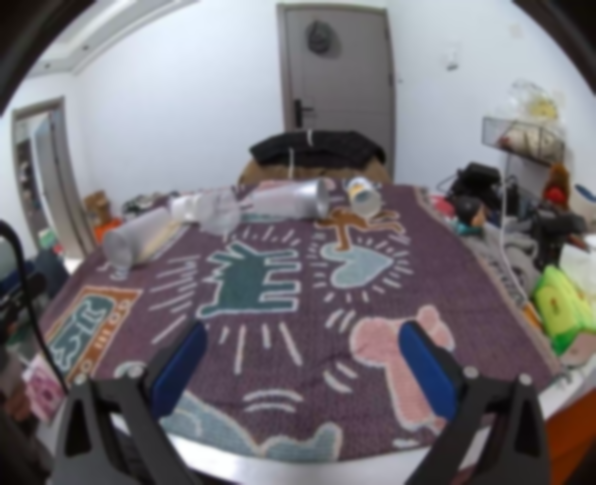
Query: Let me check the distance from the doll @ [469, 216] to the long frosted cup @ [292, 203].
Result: 0.343 m.
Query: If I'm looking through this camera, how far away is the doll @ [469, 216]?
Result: 0.335 m.
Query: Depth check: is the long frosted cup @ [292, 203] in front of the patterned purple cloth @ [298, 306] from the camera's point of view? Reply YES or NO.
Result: NO.
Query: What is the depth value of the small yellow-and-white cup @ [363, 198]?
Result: 0.436 m.
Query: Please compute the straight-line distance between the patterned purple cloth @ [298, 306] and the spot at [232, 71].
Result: 1.885 m.
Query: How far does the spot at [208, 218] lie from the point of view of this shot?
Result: 0.409 m.
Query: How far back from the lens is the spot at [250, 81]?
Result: 1.354 m.
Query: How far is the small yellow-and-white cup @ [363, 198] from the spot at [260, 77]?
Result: 1.600 m.
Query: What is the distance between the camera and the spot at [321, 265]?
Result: 0.328 m.
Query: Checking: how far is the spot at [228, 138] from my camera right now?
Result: 1.606 m.
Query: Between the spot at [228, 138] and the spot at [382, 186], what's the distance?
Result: 1.515 m.
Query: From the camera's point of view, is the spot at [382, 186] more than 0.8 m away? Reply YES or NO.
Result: NO.
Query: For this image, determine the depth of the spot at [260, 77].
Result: 1.336 m.
